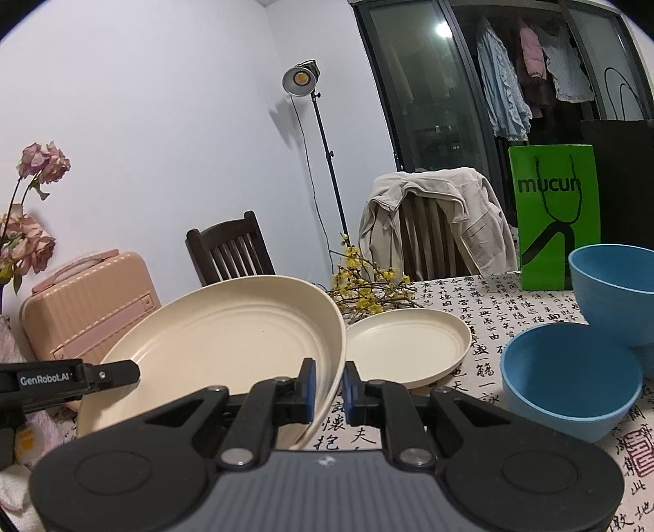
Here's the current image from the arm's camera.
(1) For the large cream plate at [229, 344] and the green paper bag at [554, 217], which is farther from the camera?
Solution: green paper bag
(2) For the smaller cream plate at [409, 344] and the spot at pixel [553, 415], which is farther from the camera?
Solution: smaller cream plate at [409, 344]
(3) For the pink case at [90, 303] and the spot at pixel [389, 458], which is farther from the camera?
Solution: pink case at [90, 303]
(4) For the spot at pixel [495, 66] and the spot at pixel [583, 283], which is farther from the camera?
Solution: spot at pixel [495, 66]
(5) For the spot at pixel [194, 57] and the spot at pixel [153, 136], which is farther from the camera?
Solution: spot at pixel [194, 57]
(6) Q: distance between the large cream plate at [229, 344] and the smaller cream plate at [409, 344] in centimetres?
Solution: 31.3
(7) Where along the depth axis is the spot at pixel [409, 252], counting from the camera in centimetres?
Solution: 127.0
